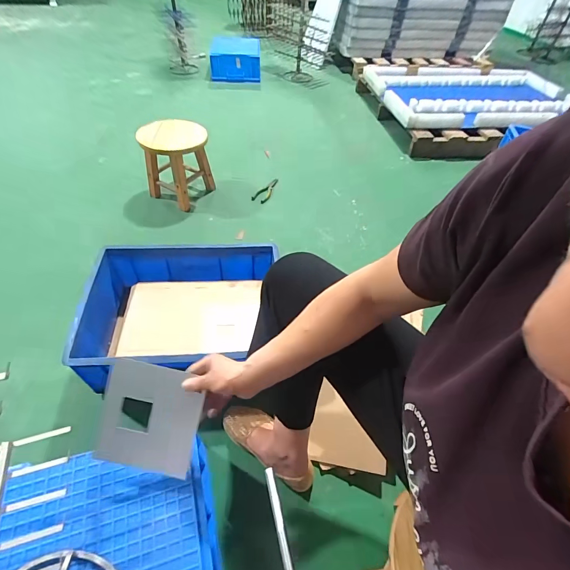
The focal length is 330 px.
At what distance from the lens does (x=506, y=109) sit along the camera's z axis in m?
2.010

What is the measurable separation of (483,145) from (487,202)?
205.6cm

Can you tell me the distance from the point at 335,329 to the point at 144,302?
683 mm

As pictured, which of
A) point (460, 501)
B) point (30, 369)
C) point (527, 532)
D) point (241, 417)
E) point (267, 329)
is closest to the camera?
point (527, 532)

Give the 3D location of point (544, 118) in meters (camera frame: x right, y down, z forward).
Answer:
(1.533, -0.986, 1.975)

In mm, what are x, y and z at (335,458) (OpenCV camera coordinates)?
(117, 399, 767)

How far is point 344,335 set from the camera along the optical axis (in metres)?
0.461

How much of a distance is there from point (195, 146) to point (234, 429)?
104.4 centimetres

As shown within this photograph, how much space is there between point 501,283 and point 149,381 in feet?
2.247

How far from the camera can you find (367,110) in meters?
2.501

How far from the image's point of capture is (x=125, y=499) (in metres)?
0.563

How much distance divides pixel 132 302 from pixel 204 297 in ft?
0.664

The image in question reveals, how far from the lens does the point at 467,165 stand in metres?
1.796

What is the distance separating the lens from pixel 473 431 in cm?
21.2

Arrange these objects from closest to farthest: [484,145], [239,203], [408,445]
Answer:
1. [408,445]
2. [239,203]
3. [484,145]

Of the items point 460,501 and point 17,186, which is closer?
point 460,501

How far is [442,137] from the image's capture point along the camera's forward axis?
185.2 cm

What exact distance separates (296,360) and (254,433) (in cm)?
35.8

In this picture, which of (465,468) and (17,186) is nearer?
(465,468)

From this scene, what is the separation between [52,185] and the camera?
1.651m

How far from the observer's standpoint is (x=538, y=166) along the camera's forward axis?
0.635 feet

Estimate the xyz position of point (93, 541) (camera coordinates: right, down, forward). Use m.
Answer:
(-0.300, 0.402, 0.524)

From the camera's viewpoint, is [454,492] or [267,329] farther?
[267,329]
